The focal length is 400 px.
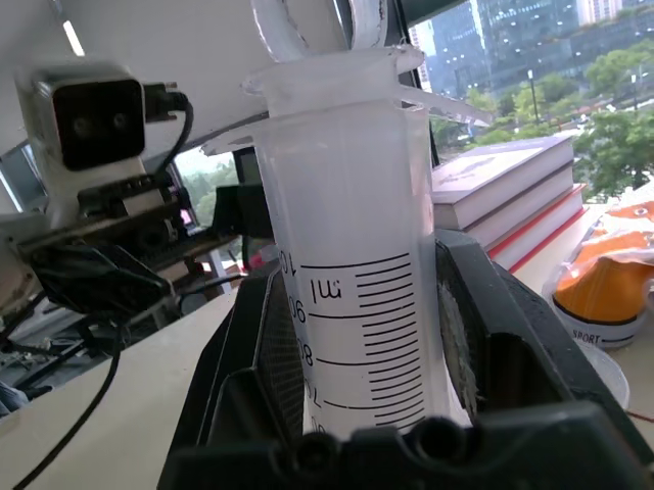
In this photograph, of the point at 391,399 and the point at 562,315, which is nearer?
the point at 391,399

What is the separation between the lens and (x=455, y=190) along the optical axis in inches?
18.14

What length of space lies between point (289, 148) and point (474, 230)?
1.360 ft

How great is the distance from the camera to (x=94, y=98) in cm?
16.8

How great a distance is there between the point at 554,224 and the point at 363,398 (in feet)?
1.73

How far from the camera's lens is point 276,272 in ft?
0.30

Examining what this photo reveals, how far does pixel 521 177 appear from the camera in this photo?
47.2 cm

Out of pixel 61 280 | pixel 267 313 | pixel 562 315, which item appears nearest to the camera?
pixel 267 313

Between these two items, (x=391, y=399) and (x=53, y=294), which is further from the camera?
(x=53, y=294)

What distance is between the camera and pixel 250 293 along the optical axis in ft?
0.27

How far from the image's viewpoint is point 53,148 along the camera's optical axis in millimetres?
167

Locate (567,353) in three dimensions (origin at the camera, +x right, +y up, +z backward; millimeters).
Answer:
(39, -17, -63)

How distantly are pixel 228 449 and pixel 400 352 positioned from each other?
0.04 metres

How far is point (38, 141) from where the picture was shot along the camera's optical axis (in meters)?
0.17

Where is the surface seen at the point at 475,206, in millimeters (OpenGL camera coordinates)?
(171, 40, -448)

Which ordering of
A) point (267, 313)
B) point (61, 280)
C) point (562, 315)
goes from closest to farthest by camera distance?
point (267, 313) < point (61, 280) < point (562, 315)

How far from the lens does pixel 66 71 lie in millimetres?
160

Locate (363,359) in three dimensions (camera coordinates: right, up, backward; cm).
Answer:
(0.9, -2.4, -8.3)

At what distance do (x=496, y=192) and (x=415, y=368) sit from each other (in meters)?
0.42

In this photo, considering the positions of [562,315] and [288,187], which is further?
[562,315]

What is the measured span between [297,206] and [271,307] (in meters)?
0.02

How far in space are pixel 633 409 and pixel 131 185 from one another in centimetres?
34.9

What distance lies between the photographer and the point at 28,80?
0.16m
